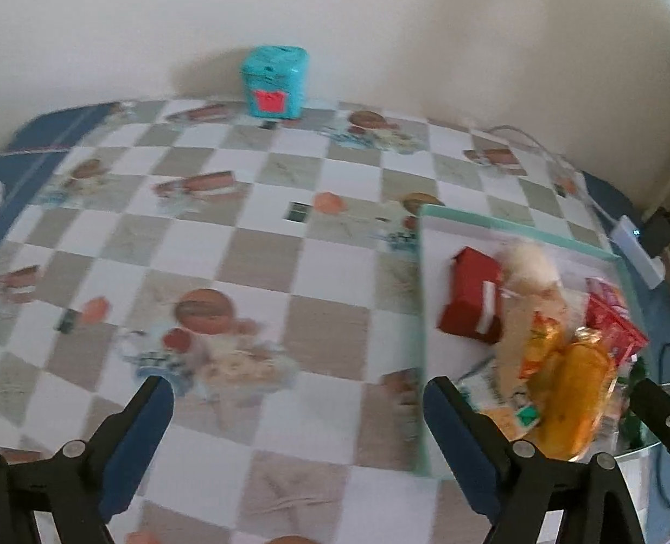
front-most of the surface at column 334, row 163, the surface at column 235, row 354: the surface at column 235, row 354
sensor-to-surface at column 132, row 288 distance: 25.2 cm
line length the surface at column 556, row 286 to the surface at column 405, row 398: 15.7 cm
more remote of the surface at column 405, row 398 and the surface at column 201, row 18: the surface at column 201, row 18
more distant: the surface at column 556, row 286 or the surface at column 184, row 472: the surface at column 556, row 286
